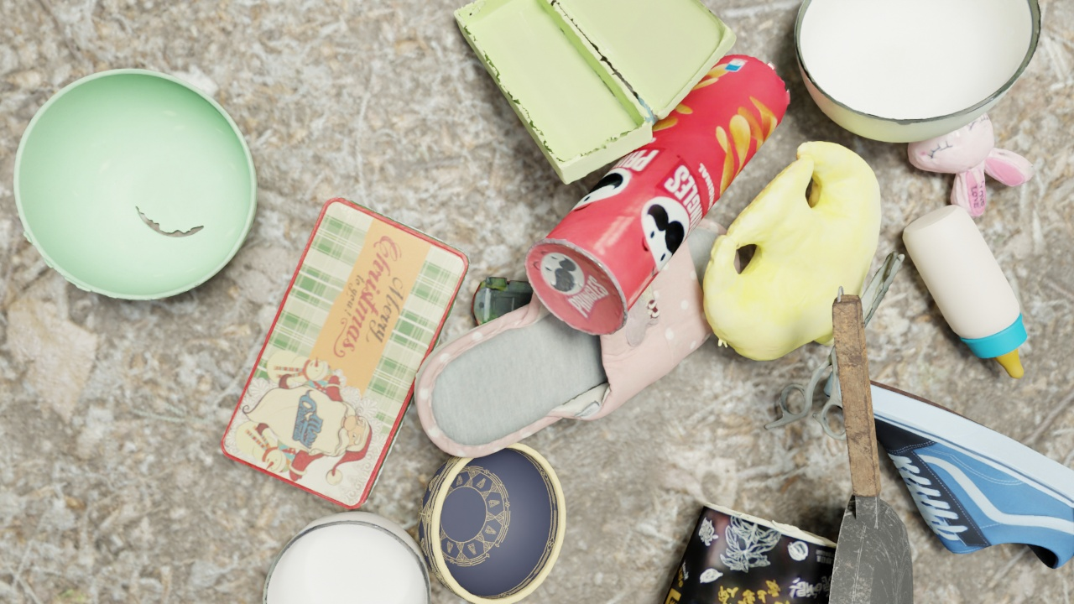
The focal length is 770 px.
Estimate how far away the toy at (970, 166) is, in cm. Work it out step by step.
Opposite edges: (911, 142), (978, 217)
Physical size across the line of sight ≈ 7.7 cm
Apparent size = √((978 − 911)² + (217 − 142)²) = 101 px
Depth = focal length × physical size / apparent size = 770 × 7.7 / 101 = 58.7 cm
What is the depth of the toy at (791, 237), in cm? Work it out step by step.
Opposite edges: (857, 154), (735, 351)
Physical size across the line of sight ≈ 17.0 cm
Apparent size = √((857 − 735)² + (351 − 154)²) = 232 px
Depth = focal length × physical size / apparent size = 770 × 17.0 / 232 = 56.4 cm
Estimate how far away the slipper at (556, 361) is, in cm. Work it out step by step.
Opposite edges: (419, 420), (702, 297)
Physical size across the line of sight ≈ 21.6 cm
Apparent size = √((702 − 419)² + (420 − 297)²) = 309 px
Depth = focal length × physical size / apparent size = 770 × 21.6 / 309 = 53.8 cm
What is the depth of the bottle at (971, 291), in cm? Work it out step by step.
Opposite edges: (928, 213), (1019, 378)
Physical size across the line of sight ≈ 14.6 cm
Apparent size = √((1019 − 928)² + (378 − 213)²) = 188 px
Depth = focal length × physical size / apparent size = 770 × 14.6 / 188 = 59.8 cm
